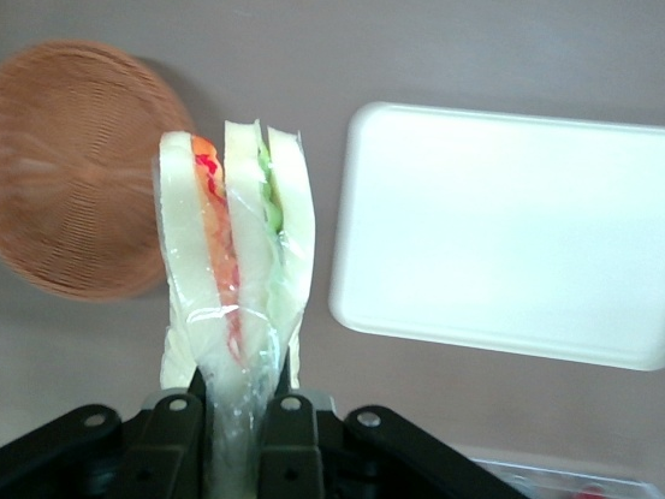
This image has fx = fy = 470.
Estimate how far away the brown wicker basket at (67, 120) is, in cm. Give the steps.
Physical span ≈ 29.3 cm
Edges: (45, 288), (94, 42)
Span in pixels = √((94 - 45)² + (288 - 42)²) = 251 px
Distance from the camera = focal length × physical span / span in pixels = 470 × 29.3 / 251 = 54.9 cm
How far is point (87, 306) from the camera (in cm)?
61.4
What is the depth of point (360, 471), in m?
0.105
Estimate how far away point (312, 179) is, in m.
0.539
